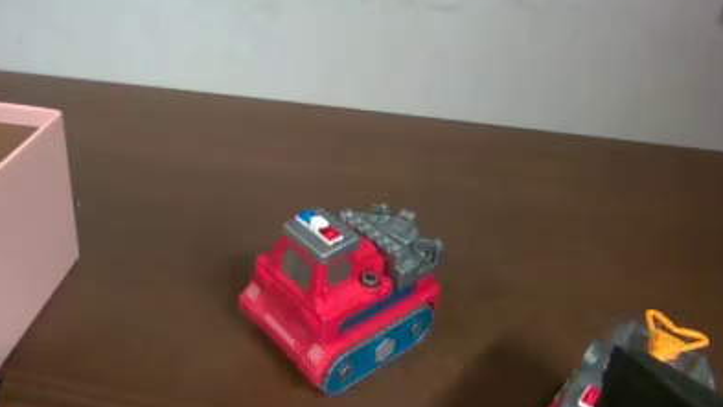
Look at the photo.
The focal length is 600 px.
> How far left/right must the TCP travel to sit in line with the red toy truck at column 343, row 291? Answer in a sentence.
To be in line with the red toy truck at column 343, row 291, the fingertips should slide 0.028 m to the right.
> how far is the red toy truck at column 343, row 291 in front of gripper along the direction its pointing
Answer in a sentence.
Counting only the direction the gripper points, the red toy truck at column 343, row 291 is ahead of the jaw tips by 0.165 m.
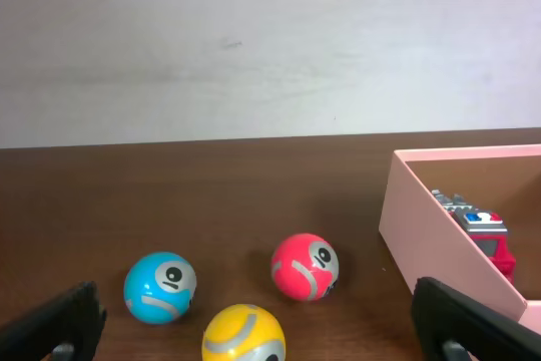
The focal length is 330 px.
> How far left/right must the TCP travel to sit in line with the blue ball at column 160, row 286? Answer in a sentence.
To be in line with the blue ball at column 160, row 286, the fingertips should slide 0.076 m to the left.
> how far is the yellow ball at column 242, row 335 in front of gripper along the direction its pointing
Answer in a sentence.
Counting only the direction the gripper points, the yellow ball at column 242, row 335 is ahead of the jaw tips by 0.073 m.
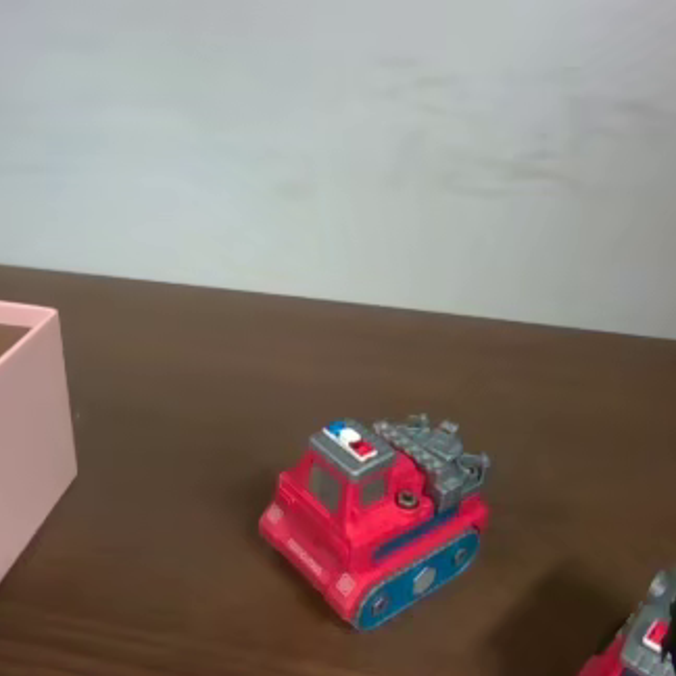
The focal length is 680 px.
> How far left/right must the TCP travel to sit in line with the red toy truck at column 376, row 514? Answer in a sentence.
To be in line with the red toy truck at column 376, row 514, the fingertips should slide 0.029 m to the right.
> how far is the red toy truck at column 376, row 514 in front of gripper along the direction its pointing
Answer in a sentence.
Counting only the direction the gripper points, the red toy truck at column 376, row 514 is ahead of the jaw tips by 0.167 m.
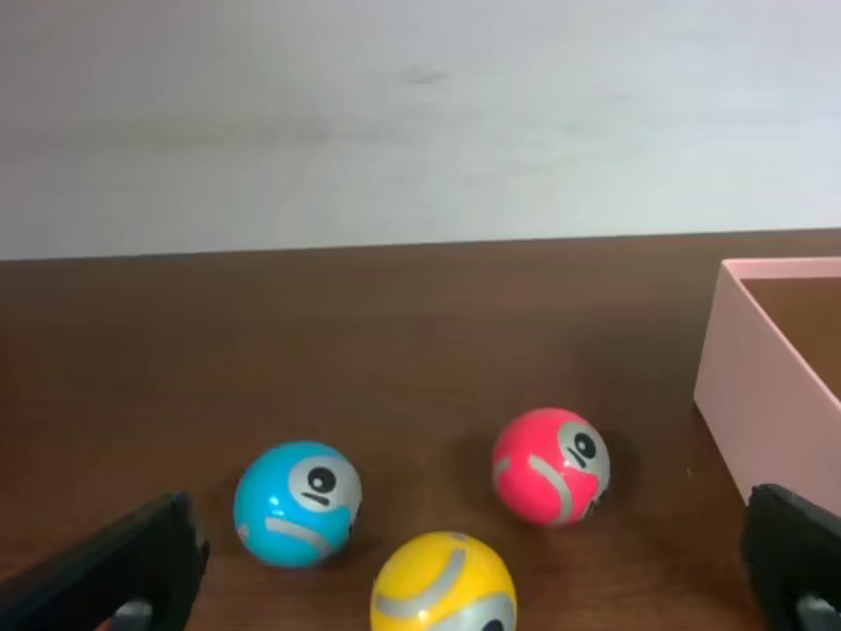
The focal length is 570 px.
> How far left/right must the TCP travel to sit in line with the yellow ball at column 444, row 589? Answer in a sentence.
To be in line with the yellow ball at column 444, row 589, the fingertips should slide 0.012 m to the left.
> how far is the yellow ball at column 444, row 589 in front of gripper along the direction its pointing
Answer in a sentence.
Counting only the direction the gripper points, the yellow ball at column 444, row 589 is ahead of the jaw tips by 0.072 m.
